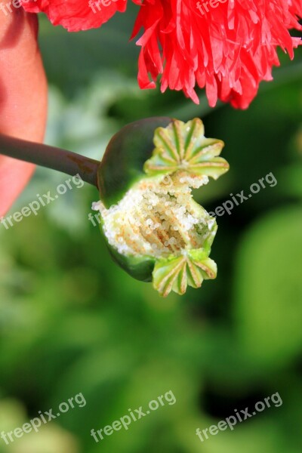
the poppy seed capsule seen at <159, 201> real width (cm): 4.3
measured depth of the poppy seed capsule seen at <159, 201> (cm): 27.0
